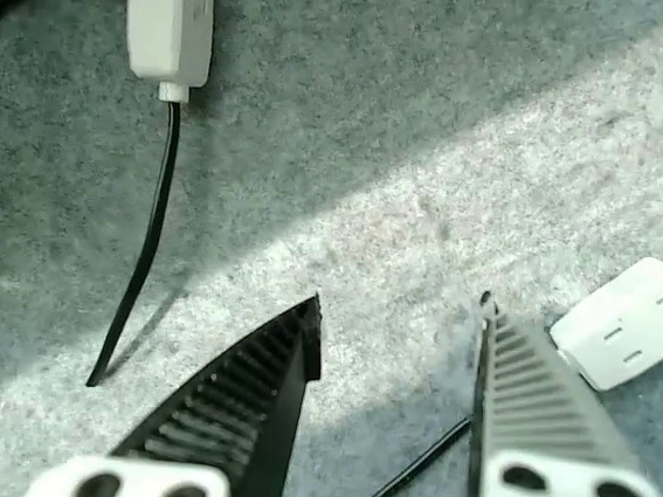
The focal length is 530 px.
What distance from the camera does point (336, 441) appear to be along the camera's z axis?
22.6 cm

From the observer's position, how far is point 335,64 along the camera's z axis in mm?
203

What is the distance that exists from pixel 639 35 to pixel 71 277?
24.2 centimetres

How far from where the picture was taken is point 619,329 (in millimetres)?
189

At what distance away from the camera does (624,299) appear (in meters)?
0.187

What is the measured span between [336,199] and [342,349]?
0.203 feet

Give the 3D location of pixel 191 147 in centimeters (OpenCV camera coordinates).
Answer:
(-5.6, -4.0, 21.3)

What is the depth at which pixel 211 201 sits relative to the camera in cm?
21.5

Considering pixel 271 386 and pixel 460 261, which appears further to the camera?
pixel 460 261

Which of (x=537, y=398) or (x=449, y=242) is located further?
(x=449, y=242)

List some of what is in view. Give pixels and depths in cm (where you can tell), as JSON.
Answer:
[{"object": "black cable", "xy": [143, 262]}, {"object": "grey carpet", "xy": [464, 133], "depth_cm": 20.2}]

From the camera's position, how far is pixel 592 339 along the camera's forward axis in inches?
7.54

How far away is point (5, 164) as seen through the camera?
0.222 metres

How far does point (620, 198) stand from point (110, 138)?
0.663 feet

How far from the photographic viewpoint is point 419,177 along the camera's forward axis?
206mm

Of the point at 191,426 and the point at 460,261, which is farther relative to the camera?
the point at 460,261

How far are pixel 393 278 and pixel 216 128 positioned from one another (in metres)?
0.093

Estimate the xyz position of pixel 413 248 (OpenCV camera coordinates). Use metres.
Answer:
(0.033, 0.000, 0.210)
